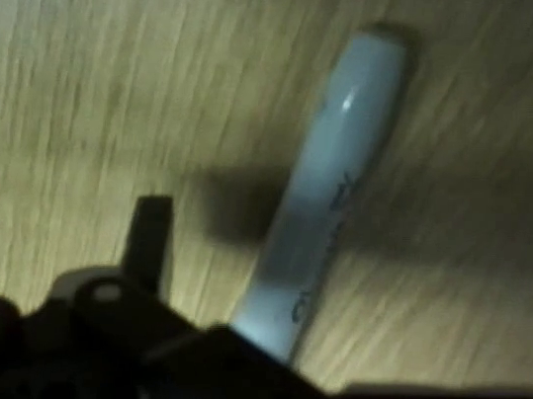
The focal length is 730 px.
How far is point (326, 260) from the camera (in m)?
0.176
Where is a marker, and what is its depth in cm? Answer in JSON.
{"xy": [322, 198], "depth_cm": 16.7}
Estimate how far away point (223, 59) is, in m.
0.158
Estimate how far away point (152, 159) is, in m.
0.169
